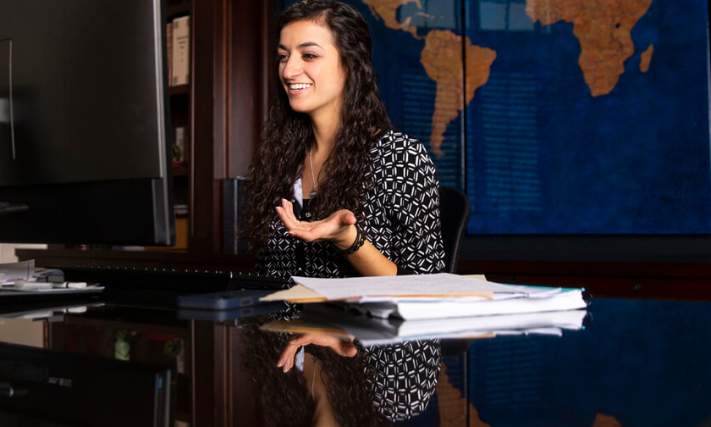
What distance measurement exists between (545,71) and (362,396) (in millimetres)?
2412

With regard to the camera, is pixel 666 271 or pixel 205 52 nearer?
pixel 666 271

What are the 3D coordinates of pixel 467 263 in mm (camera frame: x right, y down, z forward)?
(392, 174, 2464)

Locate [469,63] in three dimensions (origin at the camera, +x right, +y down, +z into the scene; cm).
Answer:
(45, -60, 282)

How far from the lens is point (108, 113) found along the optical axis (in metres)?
0.96

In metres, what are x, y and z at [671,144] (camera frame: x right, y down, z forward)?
(1.11, -0.24, 2.49)

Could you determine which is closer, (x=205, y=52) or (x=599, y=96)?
(x=599, y=96)

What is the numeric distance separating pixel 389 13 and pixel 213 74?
31.7 inches

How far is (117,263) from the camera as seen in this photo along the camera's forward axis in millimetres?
3201

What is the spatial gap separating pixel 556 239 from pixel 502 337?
6.72ft

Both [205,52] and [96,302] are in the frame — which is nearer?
[96,302]

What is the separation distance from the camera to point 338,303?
3.11 feet

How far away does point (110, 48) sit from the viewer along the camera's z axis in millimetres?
957

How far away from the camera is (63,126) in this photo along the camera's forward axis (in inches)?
39.4

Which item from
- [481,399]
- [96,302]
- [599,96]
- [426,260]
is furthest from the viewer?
[599,96]

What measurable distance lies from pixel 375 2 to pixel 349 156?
4.62 ft

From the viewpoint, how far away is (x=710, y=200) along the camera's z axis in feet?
8.00

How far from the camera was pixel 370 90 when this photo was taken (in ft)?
6.45

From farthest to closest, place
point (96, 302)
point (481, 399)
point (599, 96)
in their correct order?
1. point (599, 96)
2. point (96, 302)
3. point (481, 399)

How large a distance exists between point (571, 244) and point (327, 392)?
92.5 inches

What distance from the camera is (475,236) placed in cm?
288

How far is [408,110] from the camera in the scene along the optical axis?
9.63 feet

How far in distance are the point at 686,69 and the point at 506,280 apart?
3.17 ft
